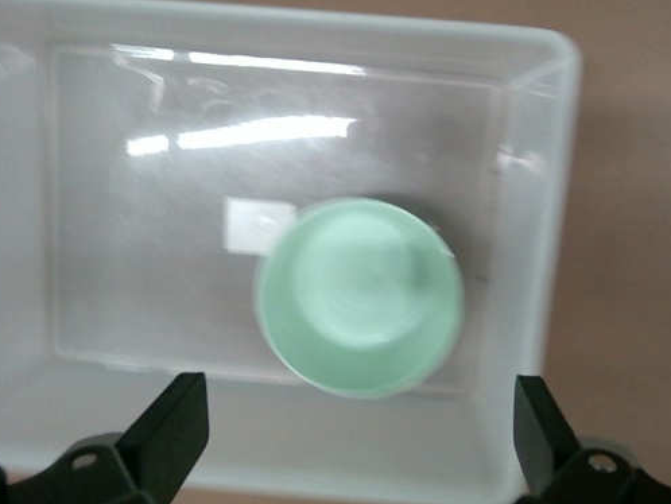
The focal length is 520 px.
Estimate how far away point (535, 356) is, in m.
0.258
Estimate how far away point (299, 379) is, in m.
0.365
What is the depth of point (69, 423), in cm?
30.4
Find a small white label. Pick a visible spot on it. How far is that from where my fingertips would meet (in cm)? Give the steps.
Where the fingertips would meet: at (360, 406), depth: about 16.4 cm
Small white label: at (256, 223), depth: about 34.9 cm
Forward = object depth - fingertip depth = 34.9 - 16.4 = 18.5 cm
Right of the fingertips: about -8.1 cm
Down from the fingertips: about -5.3 cm
Total distance = sqrt(forward^2 + right^2 + down^2) = sqrt(18.5^2 + (-8.1)^2 + (-5.3)^2) = 20.9 cm
